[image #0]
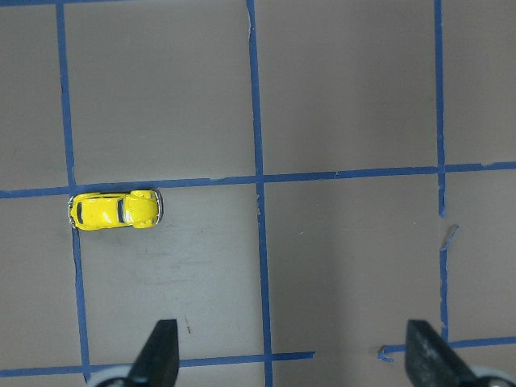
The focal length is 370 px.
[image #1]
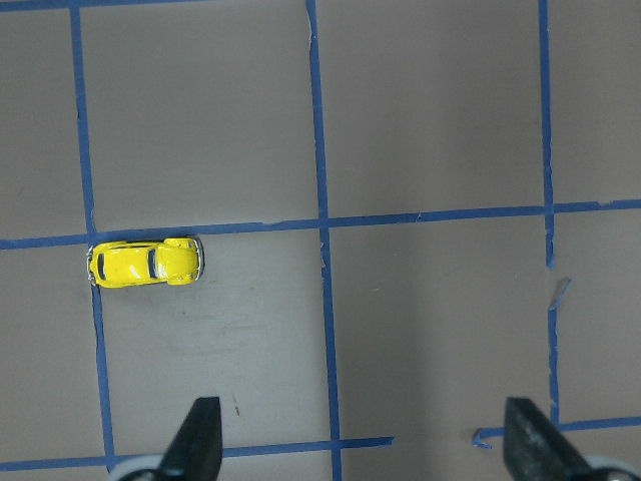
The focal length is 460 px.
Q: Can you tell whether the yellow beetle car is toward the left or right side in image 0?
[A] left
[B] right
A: A
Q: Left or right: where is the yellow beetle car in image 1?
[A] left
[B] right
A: A
